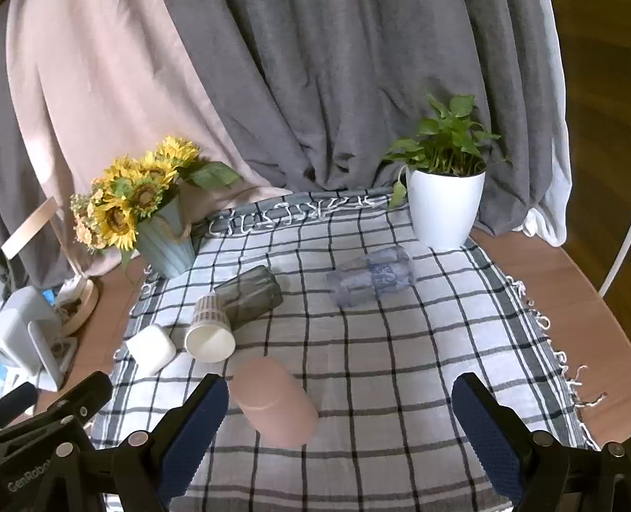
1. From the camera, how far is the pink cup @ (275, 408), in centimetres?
about 23.6 cm
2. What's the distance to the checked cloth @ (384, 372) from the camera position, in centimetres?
about 34.3 cm
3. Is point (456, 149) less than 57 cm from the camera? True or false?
true
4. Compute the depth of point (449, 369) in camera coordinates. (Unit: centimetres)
about 32.5 cm
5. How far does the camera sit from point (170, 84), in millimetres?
about 475 mm
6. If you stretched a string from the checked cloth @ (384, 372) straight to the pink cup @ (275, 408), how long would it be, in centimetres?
about 16.3 cm
